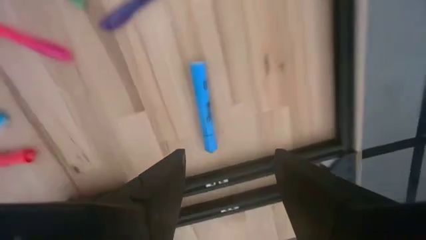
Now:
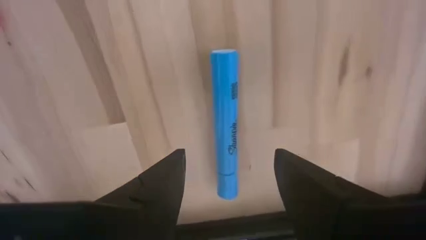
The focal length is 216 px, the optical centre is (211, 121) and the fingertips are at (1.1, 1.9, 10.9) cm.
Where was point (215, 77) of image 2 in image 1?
[194, 78]
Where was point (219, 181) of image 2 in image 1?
[204, 140]
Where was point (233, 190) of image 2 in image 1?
[214, 145]
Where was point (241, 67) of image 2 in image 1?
[208, 71]
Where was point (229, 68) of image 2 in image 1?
[201, 74]
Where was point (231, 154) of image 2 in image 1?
[209, 122]
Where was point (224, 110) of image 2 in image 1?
[201, 97]
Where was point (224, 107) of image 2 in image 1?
[201, 96]
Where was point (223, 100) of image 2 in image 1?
[200, 92]
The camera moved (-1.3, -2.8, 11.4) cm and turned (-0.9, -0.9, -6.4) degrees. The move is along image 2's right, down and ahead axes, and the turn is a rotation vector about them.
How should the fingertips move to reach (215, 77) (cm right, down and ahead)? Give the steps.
In image 1: (194, 78)
Lens distortion: small
Without the rotation = (194, 78) rotated by (0.9, 0.9, 6.4) degrees = (202, 73)
Parallax in x = 202 - 215 = -13 px
Pixels from centre = 202 - 211 = -9 px
Depth = (focal length * move right - pixels from centre * move ahead) / parallax = (216 * (-1.3) - (-9) * 11.4) / (-13) = (-280.8 - (-102.6)) / (-13) = -178.2 / (-13) = 13.7 cm
Right of the camera = (x - centre x) * depth / focal length = (215 - 211) * 13.7 / 216 = 0.3 cm
Down from the camera = (y - centre y) * depth / focal length = (77 - 121) * 13.7 / 216 = -2.8 cm
From the fingertips = (right, down, depth) - fingertips = (0.3, -2.8, 13.7) - (1.1, 1.9, 10.9) = (-0.8, -4.7, 2.8) cm
Between the fingers? no
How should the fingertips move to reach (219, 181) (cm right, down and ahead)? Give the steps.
In image 1: (204, 140)
Lens distortion: small
Without the rotation = (204, 140) rotated by (0.9, 0.9, 6.4) degrees = (206, 136)
Parallax in y = 136 - 181 = -45 px
Pixels from centre = 136 - 121 = 15 px
Depth = (focal length * move down - pixels from centre * move ahead) / parallax = (216 * (-2.8) - 15 * 11.4) / (-45) = (-604.8 - 171) / (-45) = -775.8 / (-45) = 17.2 cm
Right of the camera = (x - centre x) * depth / focal length = (219 - 211) * 17.2 / 216 = 0.6 cm
Down from the camera = (y - centre y) * depth / focal length = (181 - 121) * 17.2 / 216 = 4.8 cm
From the fingertips = (right, down, depth) - fingertips = (0.6, 4.8, 17.2) - (1.1, 1.9, 10.9) = (-0.5, 2.9, 6.3) cm
Between the fingers? no
